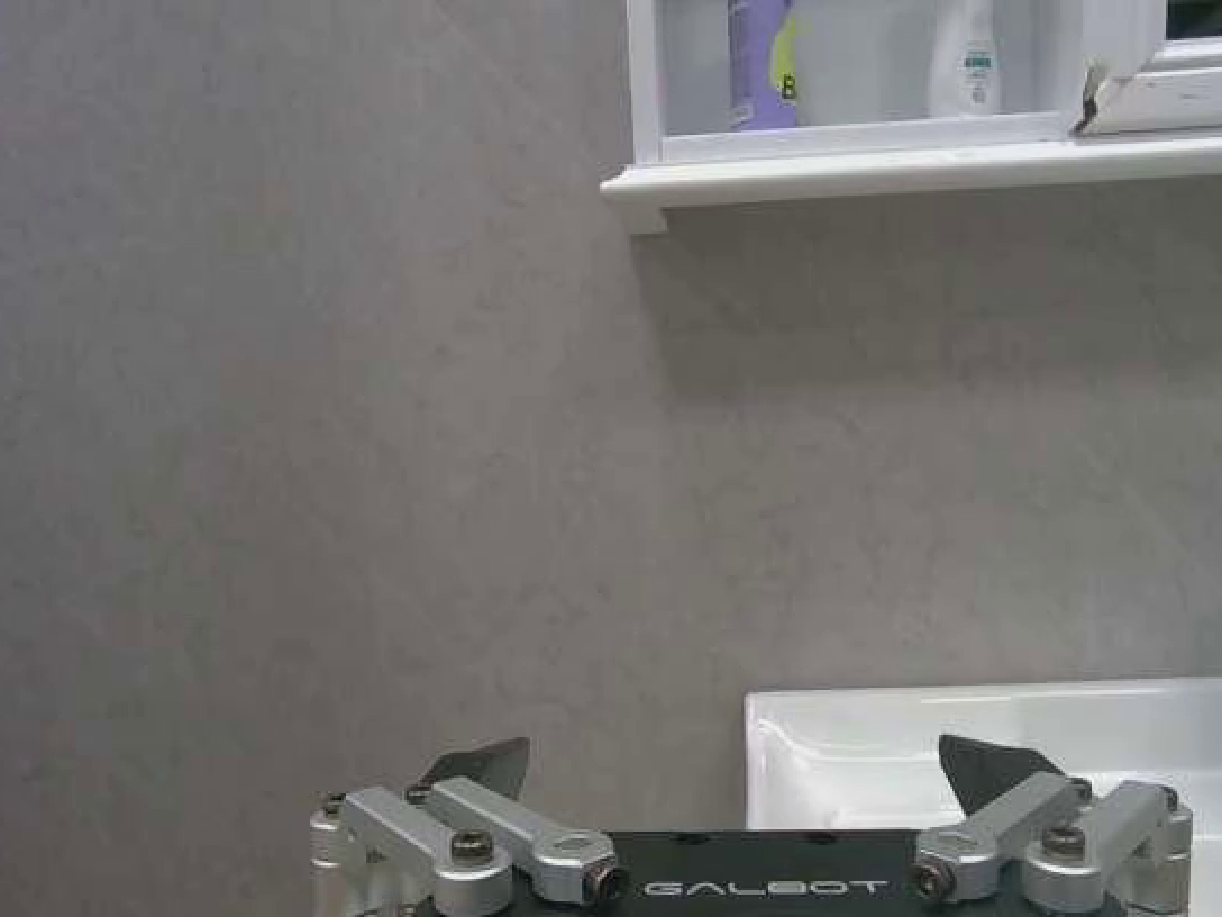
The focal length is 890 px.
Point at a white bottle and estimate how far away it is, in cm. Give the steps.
Location: (964, 79)
Edges: (933, 58), (998, 58)
Size in pixels = 998 − 933 = 65 px
Real size ≈ 4.1 cm
Depth = focal length × real size / size in pixels = 890 × 4.1 / 65 = 56.1 cm
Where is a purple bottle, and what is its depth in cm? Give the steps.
Location: (749, 39)
Edges: (732, 65), (795, 64)
Size in pixels = √((795 − 732)² + (65 − 64)²) = 63 px
Real size ≈ 4.0 cm
Depth = focal length × real size / size in pixels = 890 × 4.0 / 63 = 56.5 cm
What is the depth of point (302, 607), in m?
0.74
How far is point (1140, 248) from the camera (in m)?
0.65
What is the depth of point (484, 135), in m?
0.67
